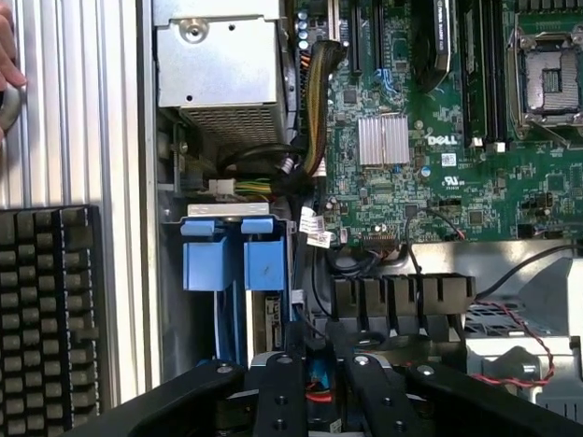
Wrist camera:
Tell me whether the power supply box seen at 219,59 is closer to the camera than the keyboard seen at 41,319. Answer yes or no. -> Yes.
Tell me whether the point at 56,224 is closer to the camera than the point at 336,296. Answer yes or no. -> No.
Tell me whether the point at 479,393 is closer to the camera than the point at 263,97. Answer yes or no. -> Yes.
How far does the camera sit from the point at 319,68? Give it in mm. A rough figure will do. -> 256
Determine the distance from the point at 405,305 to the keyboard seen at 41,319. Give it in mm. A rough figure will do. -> 318
